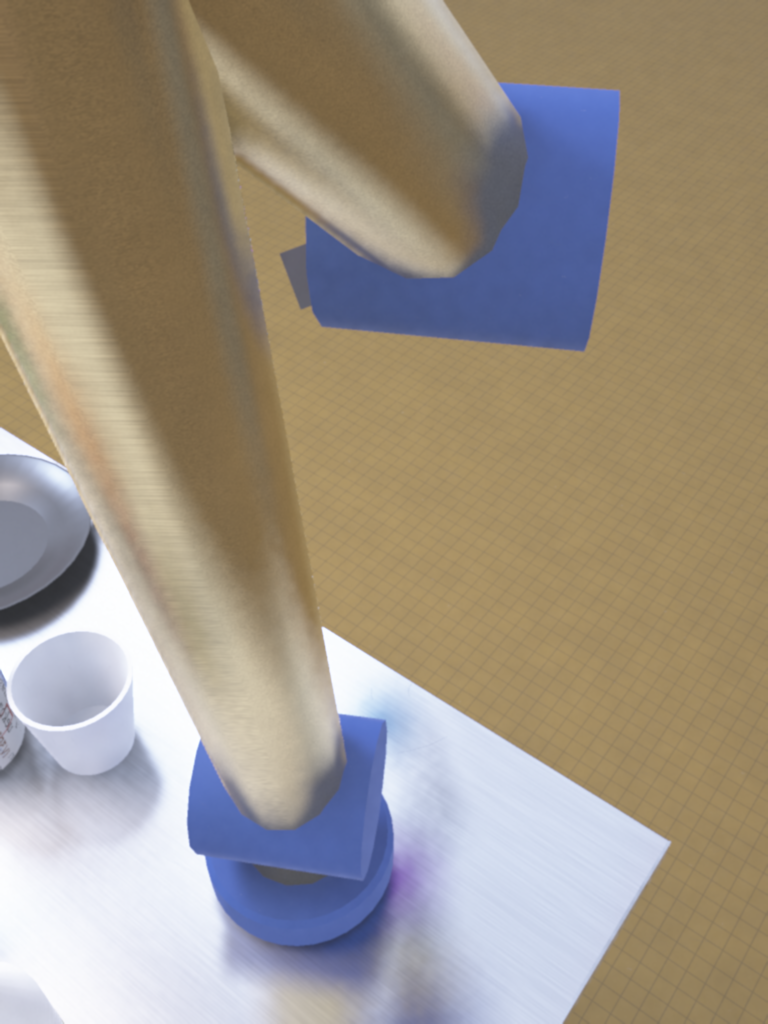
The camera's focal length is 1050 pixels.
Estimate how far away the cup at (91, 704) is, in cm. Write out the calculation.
Actual size ≈ 10.6 cm
Edge pixels: (36, 642), (130, 748)
Size in the image = √((130 − 36)² + (748 − 642)²) = 142 px
Distance from the camera = focal length × actual size / size in the image = 1050 × 10.6 / 142 = 78.4 cm
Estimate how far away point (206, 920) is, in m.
0.704
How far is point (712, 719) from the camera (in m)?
1.772
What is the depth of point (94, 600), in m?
0.895
